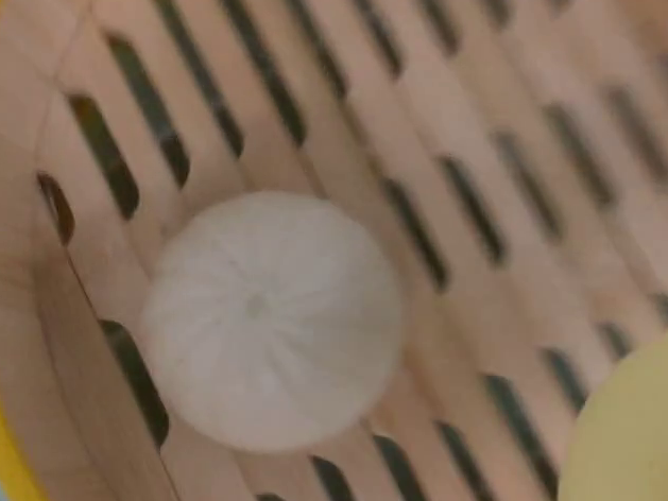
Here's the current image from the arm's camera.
Give the pixel coordinates of a pale bun.
Answer:
column 274, row 321
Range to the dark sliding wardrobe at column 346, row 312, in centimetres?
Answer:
I can't answer that: there isn't a dark sliding wardrobe in the photo.
